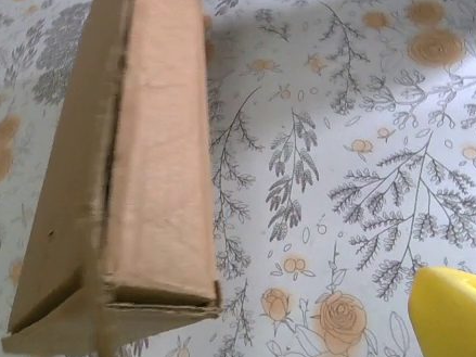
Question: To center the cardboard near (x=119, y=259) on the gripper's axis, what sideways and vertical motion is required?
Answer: Left 0.025 m, down 0.023 m.

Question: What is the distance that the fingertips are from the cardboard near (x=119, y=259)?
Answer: 0.050 m.

